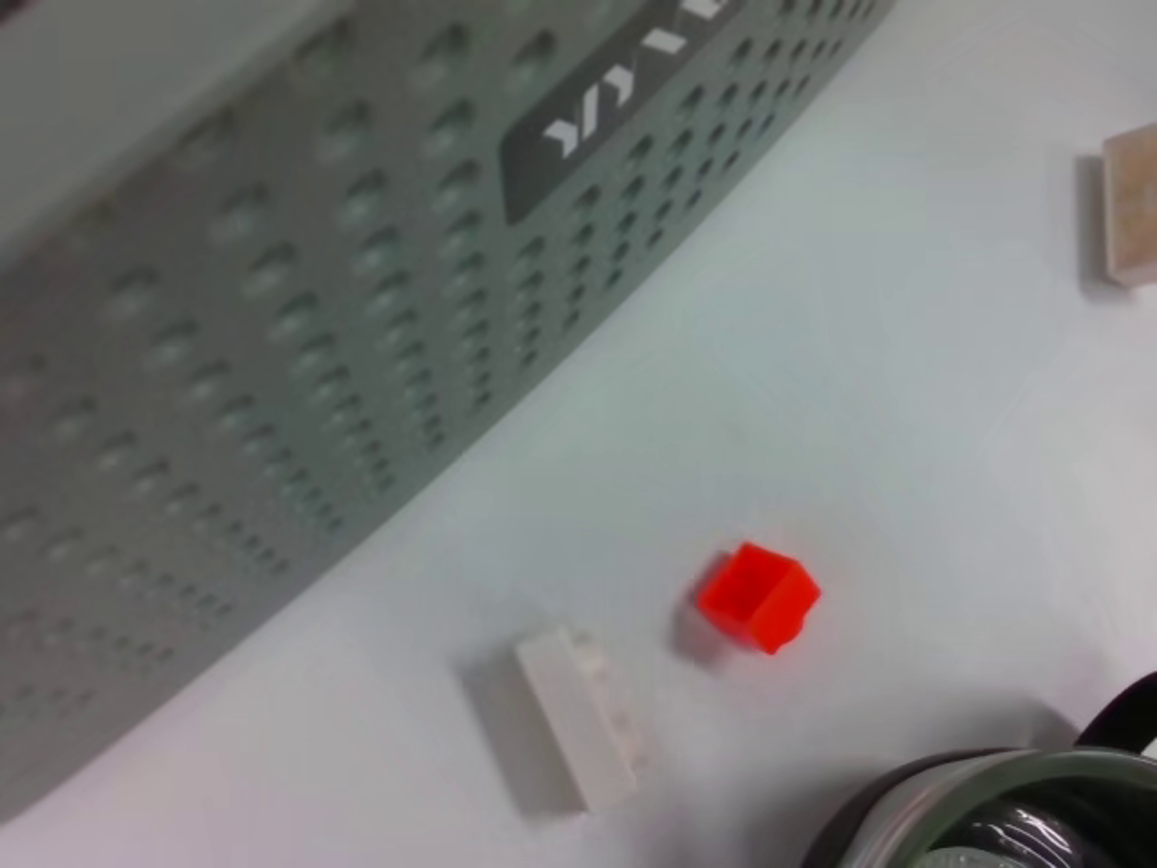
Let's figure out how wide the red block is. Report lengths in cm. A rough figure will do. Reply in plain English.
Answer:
I'd put it at 2 cm.
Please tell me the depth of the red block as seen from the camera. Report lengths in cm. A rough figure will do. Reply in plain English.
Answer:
It's 20 cm away.
